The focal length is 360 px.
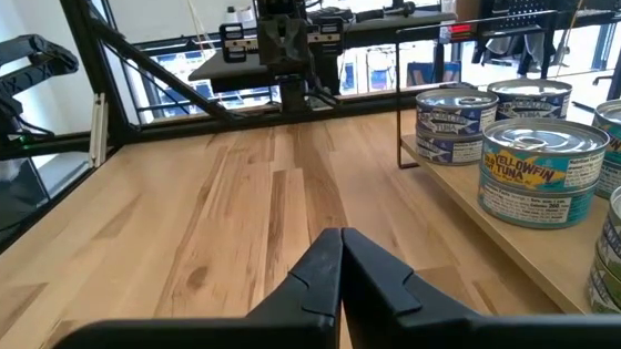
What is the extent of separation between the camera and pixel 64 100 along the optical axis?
2761 millimetres

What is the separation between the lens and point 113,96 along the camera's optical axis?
0.696m

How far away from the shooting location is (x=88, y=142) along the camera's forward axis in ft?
2.422

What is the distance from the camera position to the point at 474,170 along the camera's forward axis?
384 mm

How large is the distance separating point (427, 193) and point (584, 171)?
0.184 m

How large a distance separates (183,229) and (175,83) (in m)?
0.389

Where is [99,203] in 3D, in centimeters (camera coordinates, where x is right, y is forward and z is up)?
(-30.0, 50.7, -4.1)

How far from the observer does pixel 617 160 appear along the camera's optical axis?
11.38 inches

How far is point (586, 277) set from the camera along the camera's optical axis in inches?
9.26

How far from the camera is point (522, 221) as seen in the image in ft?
0.970

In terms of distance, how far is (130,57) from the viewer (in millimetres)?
683

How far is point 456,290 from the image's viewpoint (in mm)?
295

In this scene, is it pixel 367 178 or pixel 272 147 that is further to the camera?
pixel 272 147

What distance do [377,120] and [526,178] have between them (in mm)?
438

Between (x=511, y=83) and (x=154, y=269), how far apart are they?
0.455 meters

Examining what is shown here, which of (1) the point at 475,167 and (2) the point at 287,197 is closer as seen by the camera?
(1) the point at 475,167

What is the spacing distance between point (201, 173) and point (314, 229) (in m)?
0.254

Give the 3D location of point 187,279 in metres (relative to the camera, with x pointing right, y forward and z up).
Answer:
(-0.118, 0.343, -0.101)

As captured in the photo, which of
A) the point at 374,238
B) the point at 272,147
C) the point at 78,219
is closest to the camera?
the point at 374,238

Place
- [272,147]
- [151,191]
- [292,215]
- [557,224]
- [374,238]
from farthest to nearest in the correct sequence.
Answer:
[272,147] > [151,191] > [292,215] > [374,238] > [557,224]

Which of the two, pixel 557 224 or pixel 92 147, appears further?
pixel 92 147

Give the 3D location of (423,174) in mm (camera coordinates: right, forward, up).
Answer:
(151, 483, 0)

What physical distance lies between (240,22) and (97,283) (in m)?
0.394
